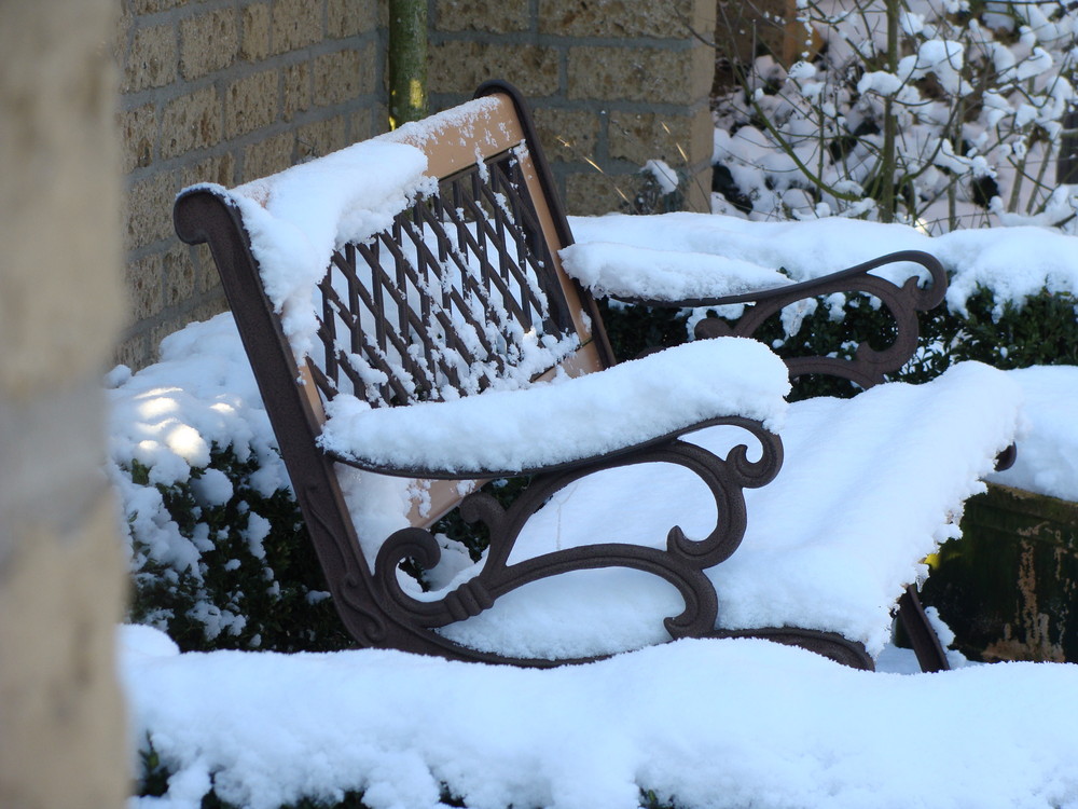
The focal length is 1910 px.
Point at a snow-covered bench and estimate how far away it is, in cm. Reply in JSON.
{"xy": [537, 388], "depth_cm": 179.6}
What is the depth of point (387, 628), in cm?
186.3
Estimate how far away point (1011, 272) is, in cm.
256.0
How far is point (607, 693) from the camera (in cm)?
134.9
